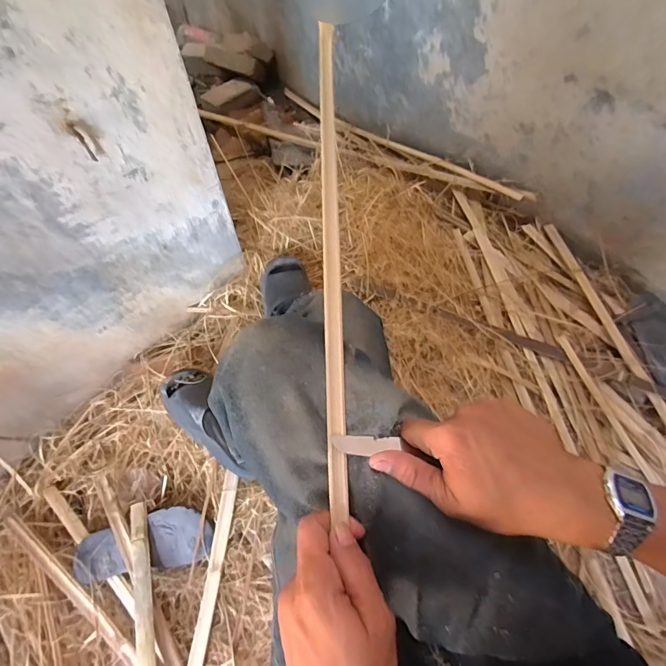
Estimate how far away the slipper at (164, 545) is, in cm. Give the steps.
Edge pixels: (74, 558), (213, 530)
Physical span across the view: about 26.6 cm
Span in pixels = sqrt((213 - 74)^2 + (558 - 530)^2) = 142 px
Focal length: about 400 px
Depth = focal length * physical span / span in pixels = 400 * 26.6 / 142 = 74.9 cm
